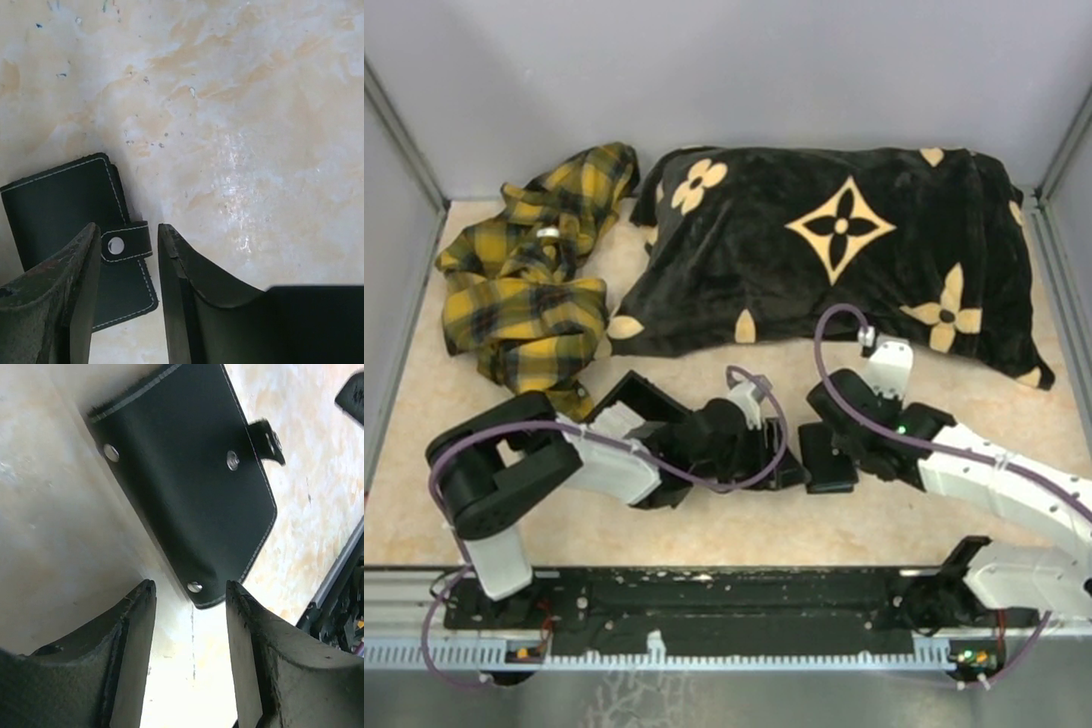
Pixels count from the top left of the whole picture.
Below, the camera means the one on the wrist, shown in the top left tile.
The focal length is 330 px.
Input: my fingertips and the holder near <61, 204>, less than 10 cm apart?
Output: yes
